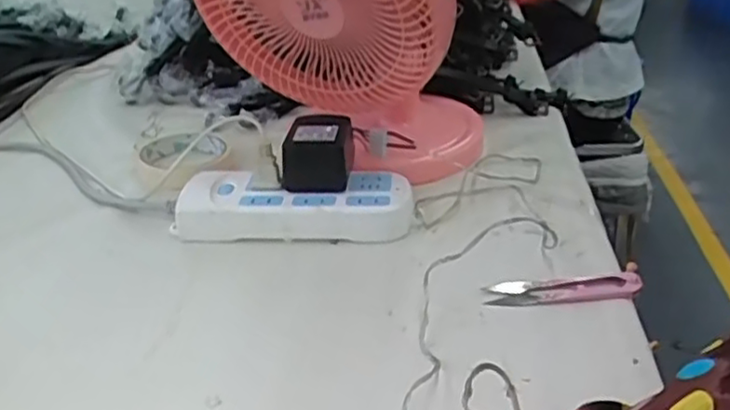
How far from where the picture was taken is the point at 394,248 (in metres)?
0.521

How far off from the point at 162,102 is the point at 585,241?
0.533 m

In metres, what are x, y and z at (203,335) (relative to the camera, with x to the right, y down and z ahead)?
(-0.103, 0.083, 0.431)

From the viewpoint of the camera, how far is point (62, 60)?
0.946 meters

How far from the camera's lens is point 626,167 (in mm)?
1380

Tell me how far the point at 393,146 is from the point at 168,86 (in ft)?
1.126

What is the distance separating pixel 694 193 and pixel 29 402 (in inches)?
78.47

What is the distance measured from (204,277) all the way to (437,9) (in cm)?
27.0

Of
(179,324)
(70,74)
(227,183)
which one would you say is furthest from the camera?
(70,74)

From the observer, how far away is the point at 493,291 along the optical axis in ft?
1.514

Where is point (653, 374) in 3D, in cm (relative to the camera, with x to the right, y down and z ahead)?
(17.0, 10.0, 40.1)

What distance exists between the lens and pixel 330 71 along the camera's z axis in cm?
59.0

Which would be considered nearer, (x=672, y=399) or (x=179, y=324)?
(x=672, y=399)

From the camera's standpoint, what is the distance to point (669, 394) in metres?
0.285

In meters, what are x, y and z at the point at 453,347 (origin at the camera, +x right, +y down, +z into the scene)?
(0.055, 0.087, 0.416)

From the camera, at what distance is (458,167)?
585 millimetres

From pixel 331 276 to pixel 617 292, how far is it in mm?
200

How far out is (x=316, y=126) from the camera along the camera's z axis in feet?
1.791

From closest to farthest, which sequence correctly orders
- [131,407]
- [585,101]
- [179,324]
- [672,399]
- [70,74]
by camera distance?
[672,399] < [131,407] < [179,324] < [70,74] < [585,101]

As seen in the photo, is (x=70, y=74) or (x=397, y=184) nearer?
(x=397, y=184)

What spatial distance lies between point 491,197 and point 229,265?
22.6 cm

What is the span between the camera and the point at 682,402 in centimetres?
26.6

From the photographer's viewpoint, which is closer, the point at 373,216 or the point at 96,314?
the point at 96,314
